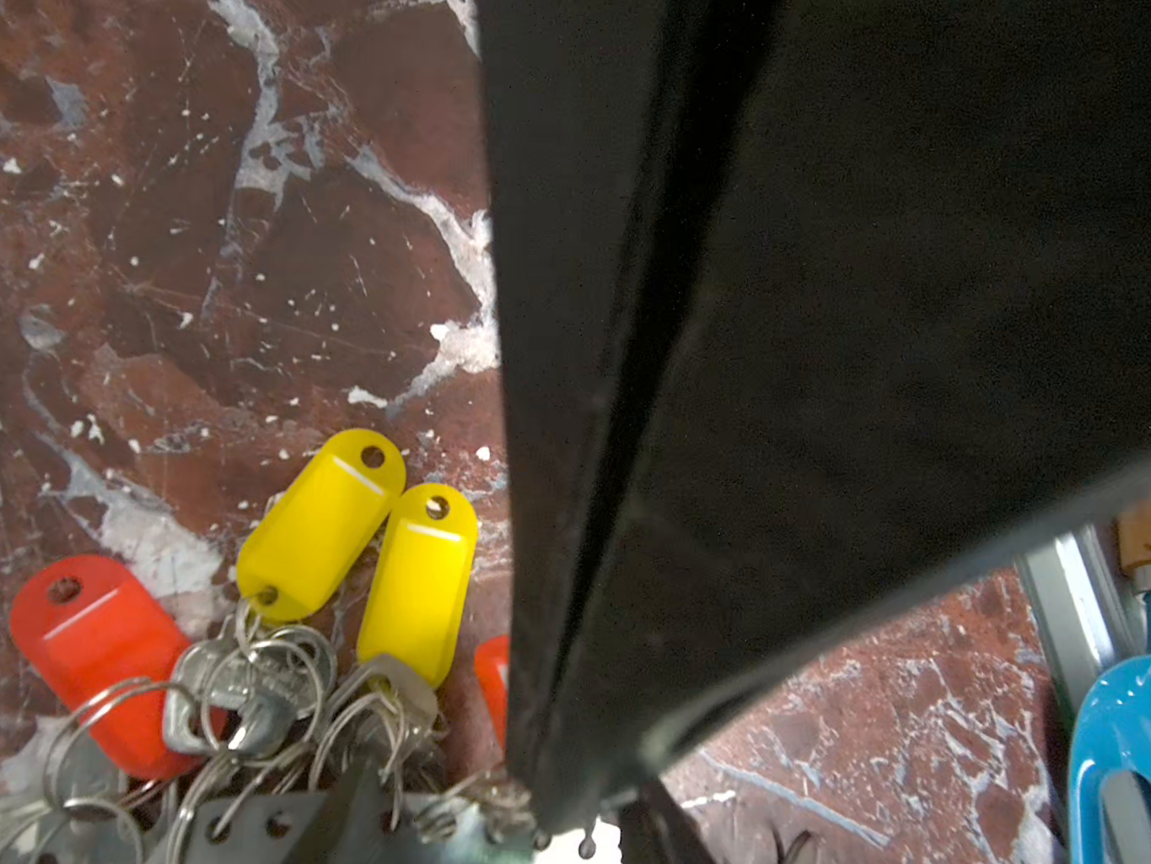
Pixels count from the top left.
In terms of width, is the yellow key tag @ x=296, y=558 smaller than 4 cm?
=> yes
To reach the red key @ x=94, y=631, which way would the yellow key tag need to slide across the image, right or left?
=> left
